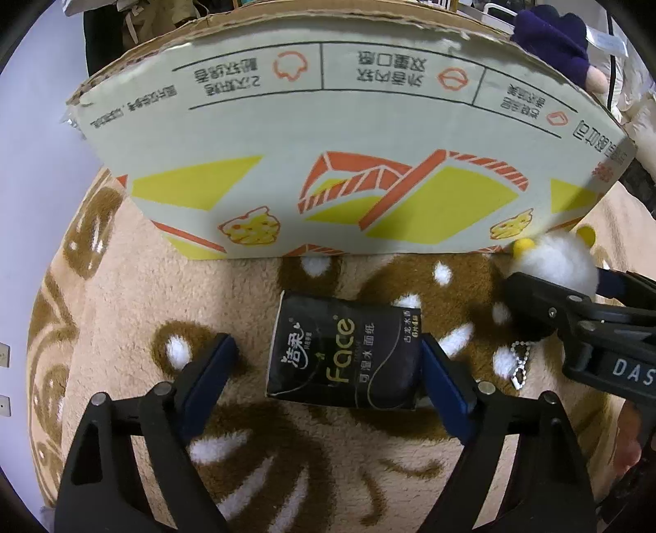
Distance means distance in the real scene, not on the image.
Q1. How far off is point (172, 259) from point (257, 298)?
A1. 6.4 cm.

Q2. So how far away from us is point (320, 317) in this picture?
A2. 10.1 cm.

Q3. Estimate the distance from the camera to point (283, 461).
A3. 9.7 cm.

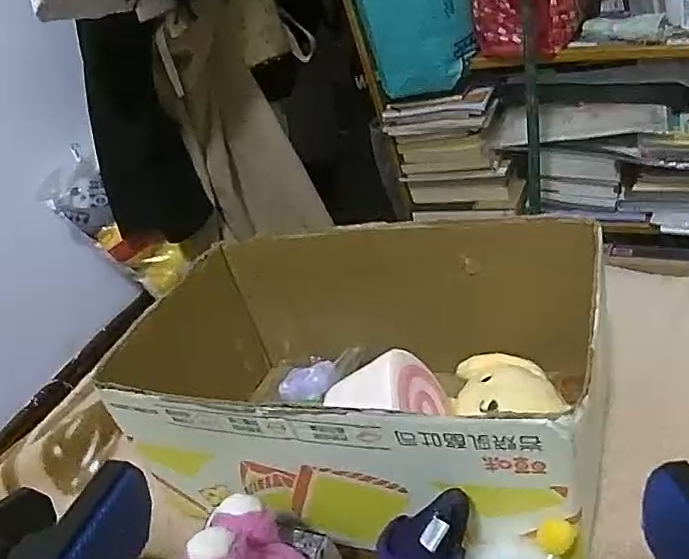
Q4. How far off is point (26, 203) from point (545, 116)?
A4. 101.6 cm.

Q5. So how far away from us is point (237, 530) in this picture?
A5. 24.6 cm.

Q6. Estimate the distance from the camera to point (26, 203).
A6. 115.0 cm.

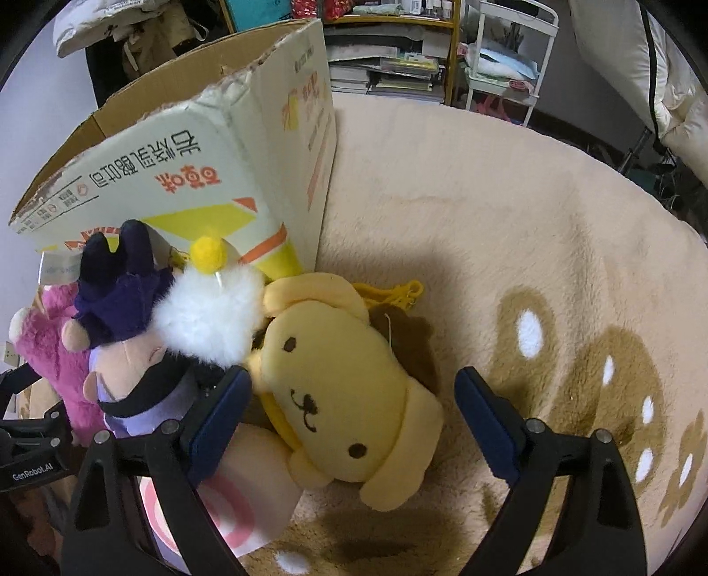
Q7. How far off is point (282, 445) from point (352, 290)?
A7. 7.6 cm.

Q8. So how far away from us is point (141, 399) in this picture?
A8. 8.2 cm.

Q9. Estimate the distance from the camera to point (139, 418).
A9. 8.0 cm.

